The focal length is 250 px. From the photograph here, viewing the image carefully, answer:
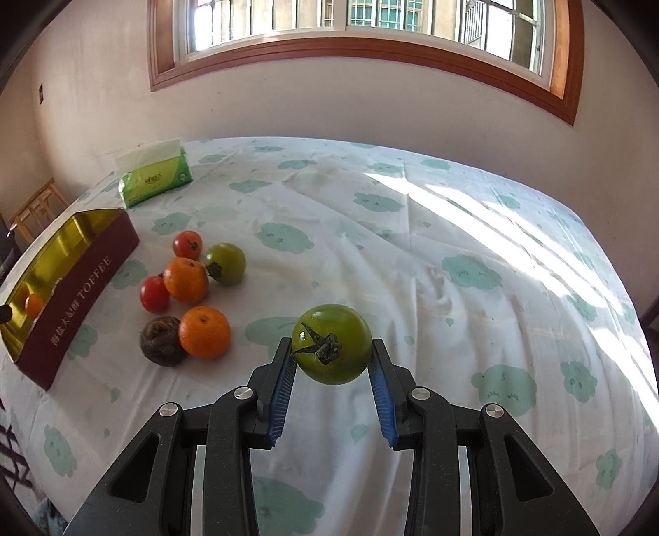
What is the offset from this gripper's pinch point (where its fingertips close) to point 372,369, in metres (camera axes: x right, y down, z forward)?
(0.018, 0.003, -0.022)

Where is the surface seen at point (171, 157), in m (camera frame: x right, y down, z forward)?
(-0.263, -0.201, 0.323)

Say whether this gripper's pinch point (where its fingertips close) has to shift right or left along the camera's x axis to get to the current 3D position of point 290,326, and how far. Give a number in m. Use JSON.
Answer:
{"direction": "left", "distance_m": 0.031}

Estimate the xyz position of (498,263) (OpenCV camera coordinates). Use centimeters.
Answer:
(19.1, -1.9, 24.3)

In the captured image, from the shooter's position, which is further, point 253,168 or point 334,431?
point 253,168

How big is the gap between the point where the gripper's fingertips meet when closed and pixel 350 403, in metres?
0.047

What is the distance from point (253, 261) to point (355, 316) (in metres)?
0.154

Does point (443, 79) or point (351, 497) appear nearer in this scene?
point (351, 497)

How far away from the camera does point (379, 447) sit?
0.127 m

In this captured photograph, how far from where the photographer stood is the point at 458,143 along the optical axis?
1.970ft

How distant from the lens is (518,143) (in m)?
0.524

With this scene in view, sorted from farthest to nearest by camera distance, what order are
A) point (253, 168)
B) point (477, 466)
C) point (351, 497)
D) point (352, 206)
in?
point (253, 168), point (352, 206), point (351, 497), point (477, 466)

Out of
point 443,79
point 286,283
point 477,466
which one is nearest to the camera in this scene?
point 477,466

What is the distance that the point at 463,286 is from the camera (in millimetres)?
217

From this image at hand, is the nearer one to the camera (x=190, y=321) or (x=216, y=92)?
(x=190, y=321)

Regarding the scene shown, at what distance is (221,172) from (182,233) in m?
0.225

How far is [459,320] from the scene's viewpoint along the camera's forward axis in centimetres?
19.1

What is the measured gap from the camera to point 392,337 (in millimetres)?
181

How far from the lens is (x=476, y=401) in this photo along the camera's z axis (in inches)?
5.62

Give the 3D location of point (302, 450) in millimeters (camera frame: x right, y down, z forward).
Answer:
(-17, 102, 126)

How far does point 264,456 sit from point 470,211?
0.374 meters

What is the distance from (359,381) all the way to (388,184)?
29.9 centimetres

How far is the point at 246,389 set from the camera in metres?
0.078

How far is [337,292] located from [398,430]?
15.0 centimetres

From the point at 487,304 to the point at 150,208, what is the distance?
46.3cm

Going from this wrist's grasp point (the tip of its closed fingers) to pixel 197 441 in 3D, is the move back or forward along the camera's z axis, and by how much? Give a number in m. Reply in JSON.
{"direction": "back", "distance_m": 0.067}

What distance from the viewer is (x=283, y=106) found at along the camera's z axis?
654 mm
